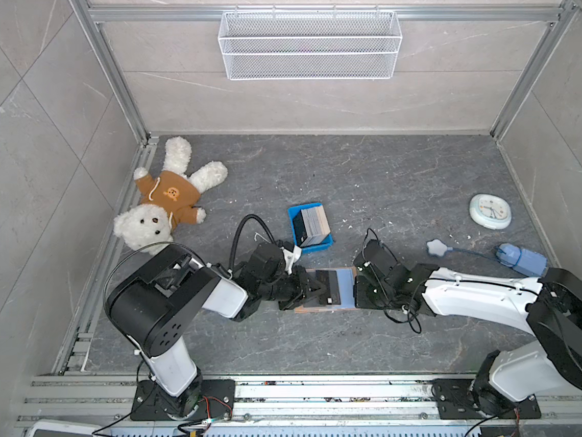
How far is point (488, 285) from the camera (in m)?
0.54
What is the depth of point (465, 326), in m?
0.85
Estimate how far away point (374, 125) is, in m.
1.25
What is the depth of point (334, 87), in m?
1.13
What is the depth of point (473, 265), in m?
0.94
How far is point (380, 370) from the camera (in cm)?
79.0
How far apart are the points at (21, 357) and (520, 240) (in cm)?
119.2
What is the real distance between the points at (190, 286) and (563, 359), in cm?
47.4
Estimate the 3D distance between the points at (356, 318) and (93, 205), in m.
0.74
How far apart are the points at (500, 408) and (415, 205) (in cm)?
51.7
